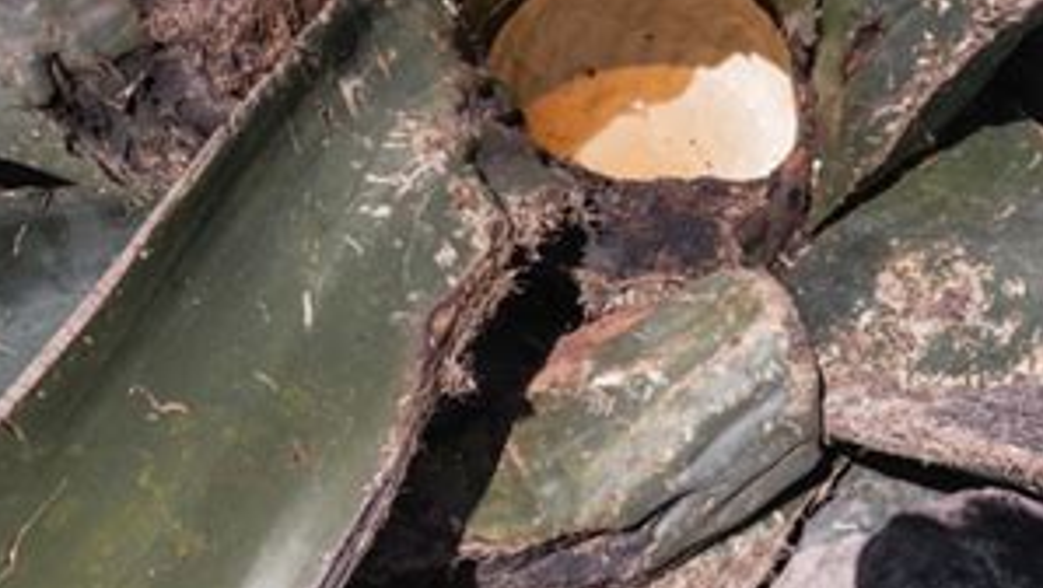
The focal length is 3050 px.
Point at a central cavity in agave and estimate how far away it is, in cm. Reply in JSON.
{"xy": [652, 75], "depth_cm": 264.0}
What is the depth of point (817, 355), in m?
2.240
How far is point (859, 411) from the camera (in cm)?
220.8
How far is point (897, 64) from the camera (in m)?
2.263
